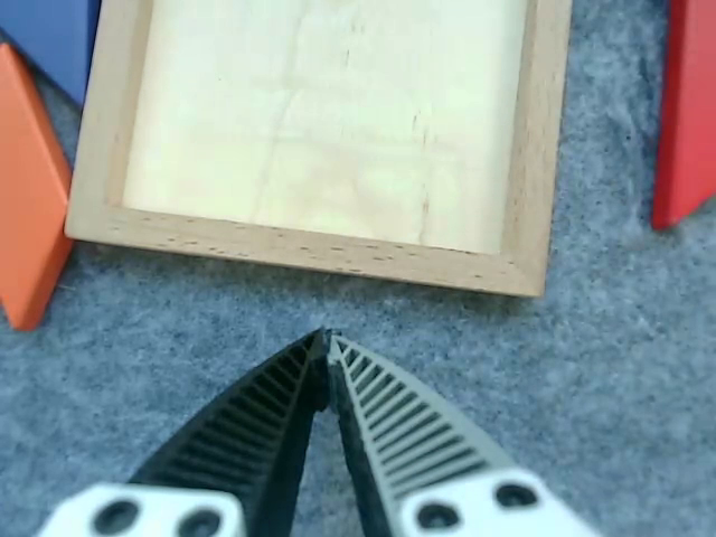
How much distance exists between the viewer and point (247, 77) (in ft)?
0.453

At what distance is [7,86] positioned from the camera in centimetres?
13.2

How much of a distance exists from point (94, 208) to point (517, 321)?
11.2cm

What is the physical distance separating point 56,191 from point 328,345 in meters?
0.079

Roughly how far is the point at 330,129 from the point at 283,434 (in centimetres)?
8.1

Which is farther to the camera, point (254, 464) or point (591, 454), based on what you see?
point (591, 454)

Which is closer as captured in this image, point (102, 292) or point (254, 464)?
point (254, 464)

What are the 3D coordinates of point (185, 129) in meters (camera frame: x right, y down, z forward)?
(-0.046, -0.037, 0.136)

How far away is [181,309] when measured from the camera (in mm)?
133

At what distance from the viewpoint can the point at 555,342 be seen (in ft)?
0.426

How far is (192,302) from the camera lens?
0.133 meters

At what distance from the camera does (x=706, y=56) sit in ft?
0.424

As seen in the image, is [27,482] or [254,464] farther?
[27,482]

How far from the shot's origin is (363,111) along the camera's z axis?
136 millimetres

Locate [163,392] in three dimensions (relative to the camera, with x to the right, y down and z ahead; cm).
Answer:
(-5.0, 3.2, 13.1)

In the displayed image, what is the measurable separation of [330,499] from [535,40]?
0.422 feet

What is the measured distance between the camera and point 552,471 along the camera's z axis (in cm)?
12.7

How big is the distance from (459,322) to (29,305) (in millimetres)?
109

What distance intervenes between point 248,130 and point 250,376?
6.7 cm

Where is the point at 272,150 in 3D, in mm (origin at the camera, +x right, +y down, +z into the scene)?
(-23, -31, 136)

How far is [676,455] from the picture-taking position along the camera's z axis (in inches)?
4.98
